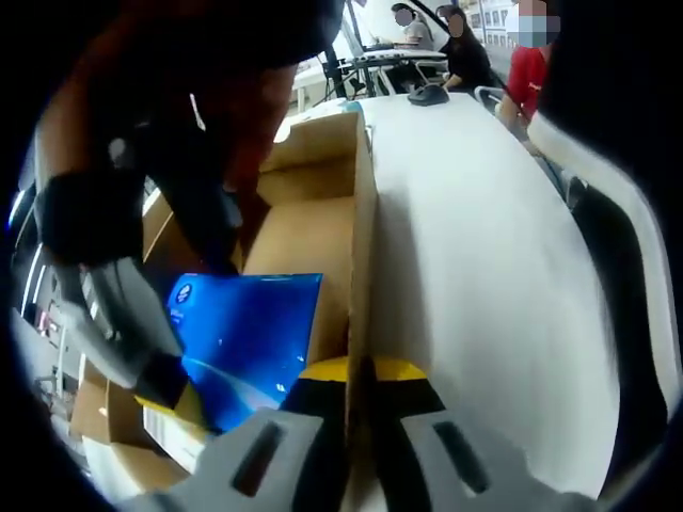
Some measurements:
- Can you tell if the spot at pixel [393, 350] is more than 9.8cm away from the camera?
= yes
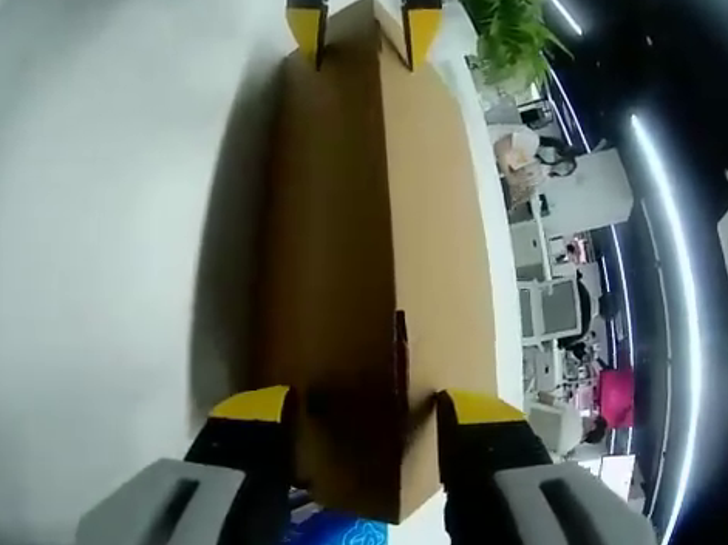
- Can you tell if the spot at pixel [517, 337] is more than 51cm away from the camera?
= yes
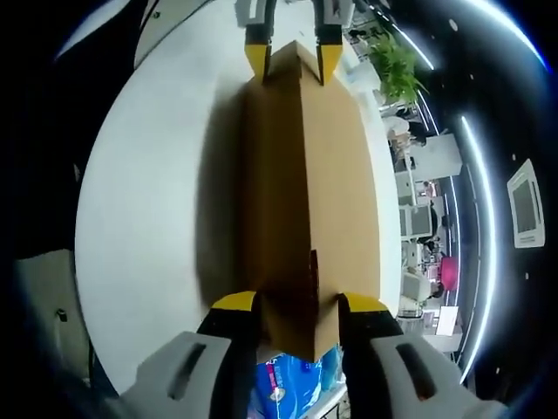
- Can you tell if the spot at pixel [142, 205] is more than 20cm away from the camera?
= no
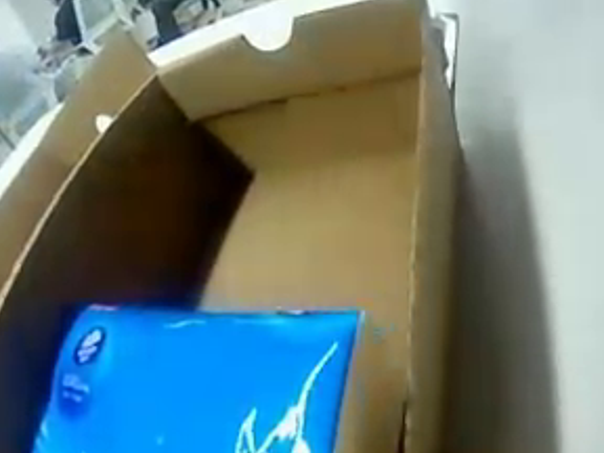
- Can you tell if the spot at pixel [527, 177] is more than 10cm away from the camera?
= yes
